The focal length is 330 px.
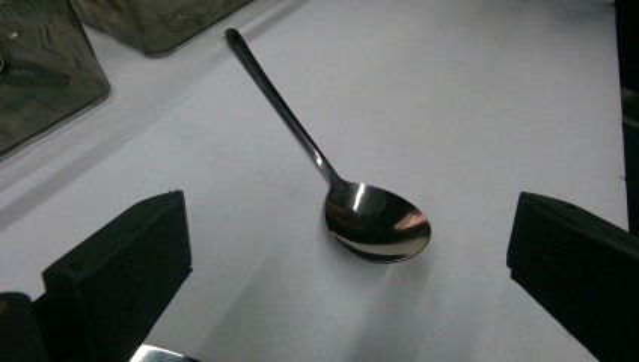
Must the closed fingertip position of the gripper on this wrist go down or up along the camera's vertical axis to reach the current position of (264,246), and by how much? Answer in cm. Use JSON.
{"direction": "down", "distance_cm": 1.9}

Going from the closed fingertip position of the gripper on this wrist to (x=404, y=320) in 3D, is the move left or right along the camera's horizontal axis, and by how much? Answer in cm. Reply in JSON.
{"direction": "right", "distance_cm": 2.2}

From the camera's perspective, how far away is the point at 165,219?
2.85 inches

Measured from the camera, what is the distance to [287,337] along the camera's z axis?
115 millimetres

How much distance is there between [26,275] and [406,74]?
21.6cm

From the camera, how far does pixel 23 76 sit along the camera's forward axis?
0.135 meters

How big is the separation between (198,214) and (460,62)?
7.98 inches

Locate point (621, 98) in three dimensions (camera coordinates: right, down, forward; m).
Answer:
(0.211, -0.057, 0.227)

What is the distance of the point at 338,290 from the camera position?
12.7 cm

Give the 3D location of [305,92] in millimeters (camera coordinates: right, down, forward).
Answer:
(-8, -52, 193)

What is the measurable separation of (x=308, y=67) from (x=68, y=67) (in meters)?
0.125

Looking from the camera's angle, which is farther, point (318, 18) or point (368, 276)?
point (318, 18)

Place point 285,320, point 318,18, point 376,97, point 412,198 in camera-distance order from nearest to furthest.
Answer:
point 285,320, point 412,198, point 376,97, point 318,18

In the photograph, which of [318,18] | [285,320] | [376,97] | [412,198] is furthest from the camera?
[318,18]

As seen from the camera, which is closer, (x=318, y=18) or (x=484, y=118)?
(x=484, y=118)

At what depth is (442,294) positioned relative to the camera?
5.13 inches

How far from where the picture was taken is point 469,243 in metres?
0.146

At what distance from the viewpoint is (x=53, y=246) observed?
0.408ft

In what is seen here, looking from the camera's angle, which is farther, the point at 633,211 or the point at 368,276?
the point at 633,211

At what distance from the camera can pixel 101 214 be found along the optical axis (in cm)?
13.4

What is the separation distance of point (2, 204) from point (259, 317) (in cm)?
11.5

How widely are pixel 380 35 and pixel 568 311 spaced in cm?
21.8

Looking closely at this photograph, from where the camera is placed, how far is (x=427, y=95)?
0.671 ft

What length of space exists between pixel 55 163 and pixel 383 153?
155 millimetres

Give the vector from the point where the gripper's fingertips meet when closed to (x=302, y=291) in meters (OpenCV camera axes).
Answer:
(-0.016, 0.035, 0.012)

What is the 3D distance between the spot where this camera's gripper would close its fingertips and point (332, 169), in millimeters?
49

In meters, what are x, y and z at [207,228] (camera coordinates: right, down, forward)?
(-0.047, 0.020, 0.136)
